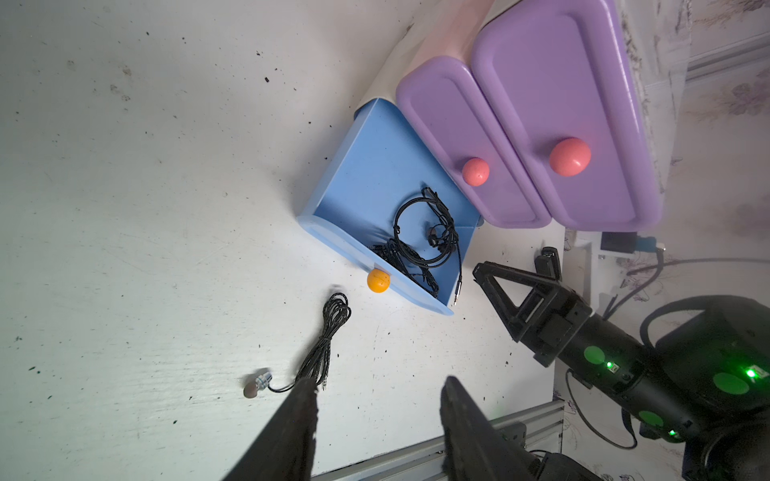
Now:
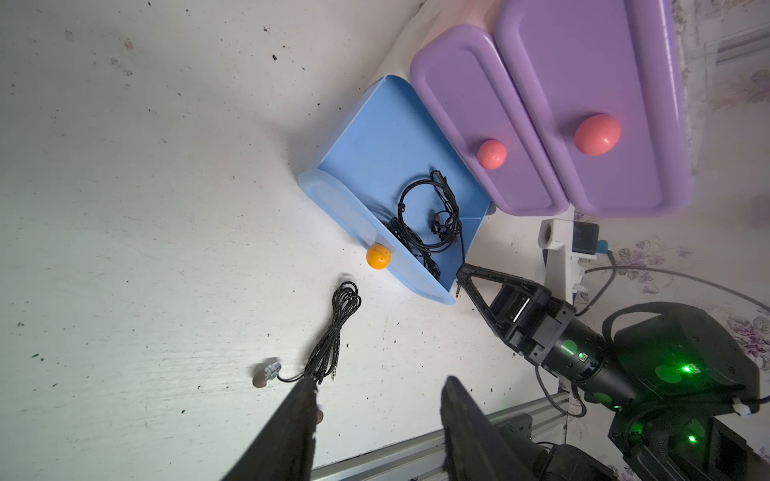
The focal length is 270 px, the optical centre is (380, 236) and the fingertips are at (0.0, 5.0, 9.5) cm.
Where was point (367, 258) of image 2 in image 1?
[368, 282]
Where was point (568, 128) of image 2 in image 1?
[544, 149]
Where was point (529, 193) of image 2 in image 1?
[514, 207]
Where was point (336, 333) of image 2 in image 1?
[326, 343]
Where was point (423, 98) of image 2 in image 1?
[410, 120]
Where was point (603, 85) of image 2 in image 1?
[572, 113]
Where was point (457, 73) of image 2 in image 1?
[439, 98]
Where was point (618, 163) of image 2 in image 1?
[592, 182]
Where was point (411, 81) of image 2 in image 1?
[398, 104]
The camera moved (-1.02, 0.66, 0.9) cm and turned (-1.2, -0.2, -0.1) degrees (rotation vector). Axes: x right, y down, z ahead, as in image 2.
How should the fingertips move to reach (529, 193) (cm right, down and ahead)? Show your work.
Match in image 1: (514, 207)
Lens distortion: small, but non-square pixels can throw off triangulation
Depth by eye: about 24.1 cm
Right of the camera: about 13.4 cm
Down from the camera: about -3.6 cm
Offset = (right, down, depth) - fingertips = (13.4, -3.6, 24.1) - (0.0, 5.0, 9.5) = (13.4, -8.6, 14.6) cm
Is that point where the fingertips would close? no
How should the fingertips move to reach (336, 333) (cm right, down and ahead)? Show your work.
Match in image 1: (326, 343)
Lens distortion: small
Corrected for the turn = (326, 343) rotated by (1.2, 0.2, 0.1) degrees = (327, 336)
Parallax in x = 327 - 336 = -9 px, too small to triangulate
Depth by eye: about 26.5 cm
Right of the camera: about -4.3 cm
Down from the camera: about 8.9 cm
Offset = (right, down, depth) - fingertips = (-4.3, 8.9, 26.5) - (0.0, 5.0, 9.5) = (-4.3, 3.9, 17.0) cm
Is that point where the fingertips would close? no
